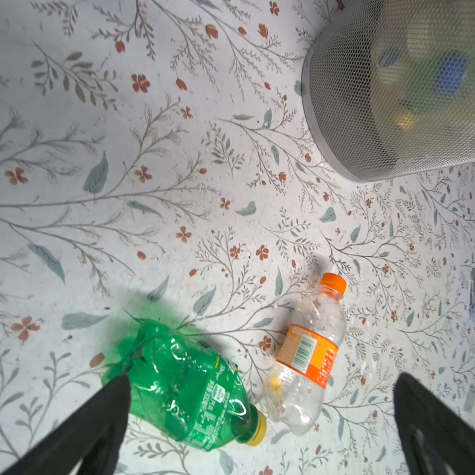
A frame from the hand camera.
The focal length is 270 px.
If the orange cap at (333, 281) tows the green bottle at (187, 390) behind it, which way is the pair heading in the image, left or right?

right

Facing the camera, which way do I nudge the green bottle at (187, 390) so it gets nearer the orange cap at (333, 281), my left or right?

left

